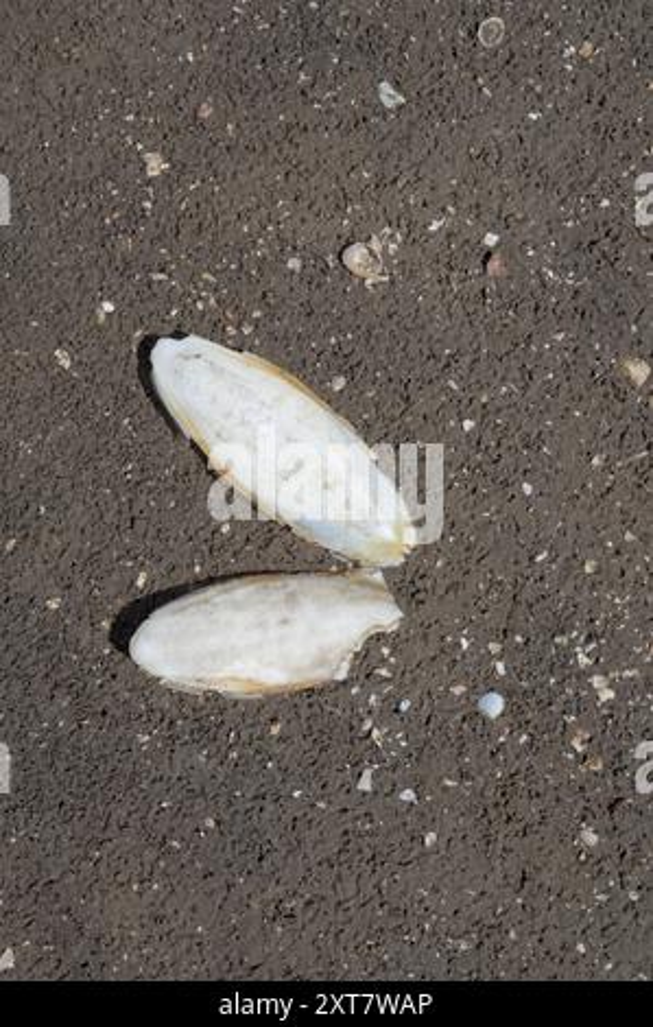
Q1. what is distance of the white shell fragment at (265,632) to the camera
A1. 979 mm

Q2. does the spot at pixel (538,521) sit further than 2000 mm away from the lens
Return a boolean.
A2. false

Q3. Could you tell me how far apart the white shell fragment at (265,632) and the spot at pixel (293,601) really are?
A3. 20 mm

Q4. What's the distance to the spot at pixel (114,263) from the camera position?
A4. 1012 mm

Q5. distance from the spot at pixel (538,521) to the spot at pixel (188,682)?
A5. 187 mm

Q6. Depth estimate for the spot at pixel (188,682), please.
A6. 989 mm

